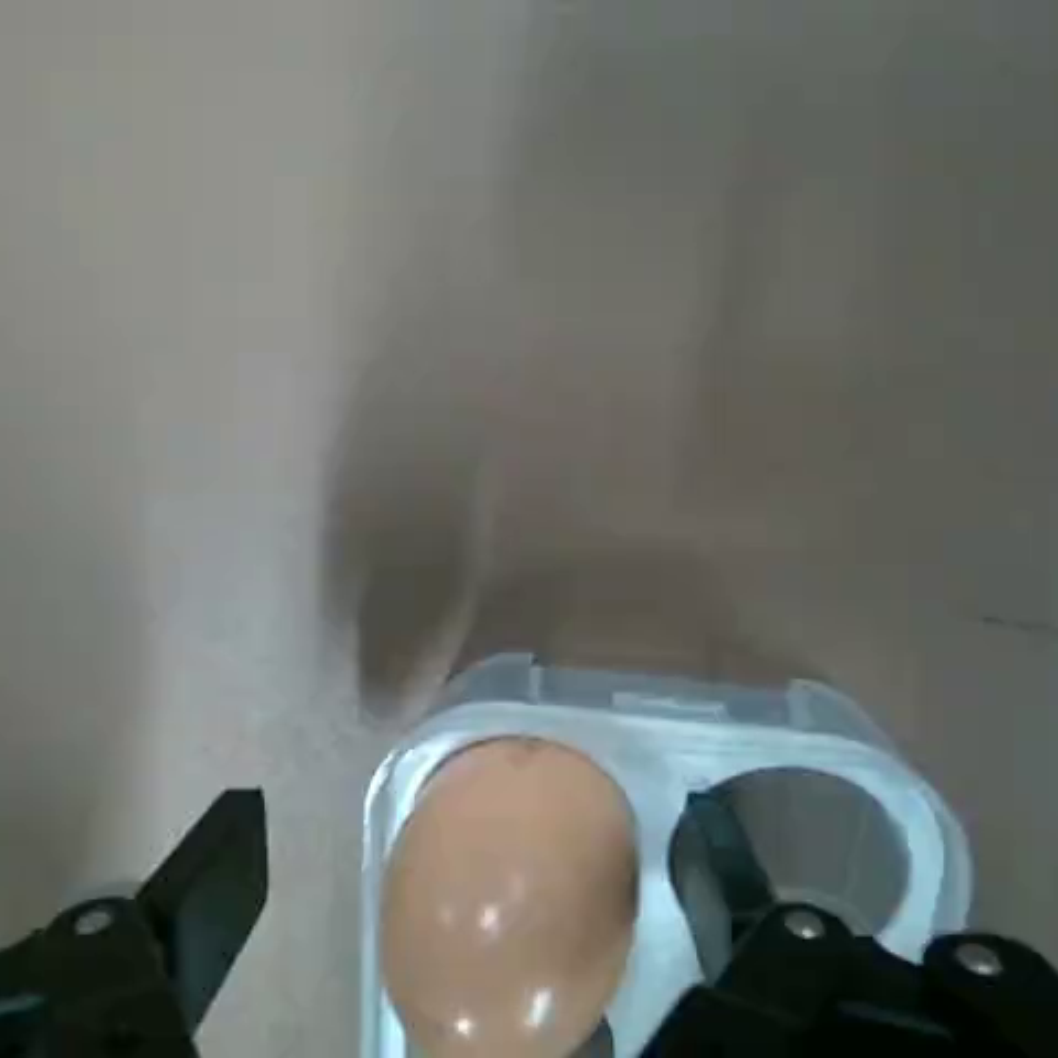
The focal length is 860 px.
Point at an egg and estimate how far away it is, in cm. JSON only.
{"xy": [501, 904], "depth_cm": 12.4}
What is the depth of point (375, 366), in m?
0.17
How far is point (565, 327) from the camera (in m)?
0.16
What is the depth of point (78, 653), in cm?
19.0
